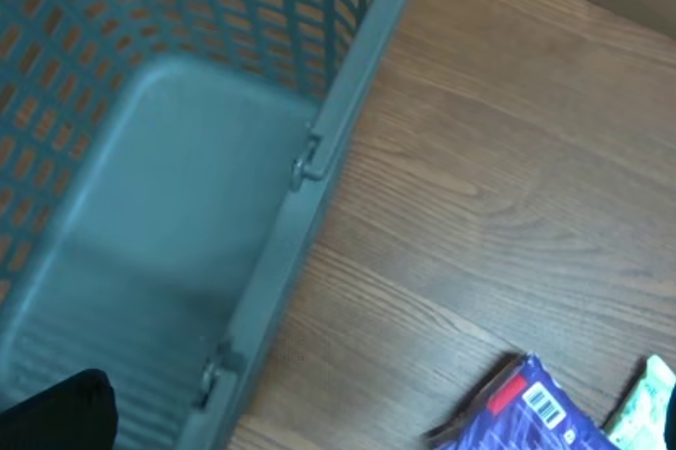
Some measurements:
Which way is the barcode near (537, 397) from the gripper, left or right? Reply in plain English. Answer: Should be right.
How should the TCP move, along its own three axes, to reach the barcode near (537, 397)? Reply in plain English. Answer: It's 125 mm right, 246 mm down and 247 mm forward in the gripper's frame.
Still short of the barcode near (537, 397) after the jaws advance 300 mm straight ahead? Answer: no
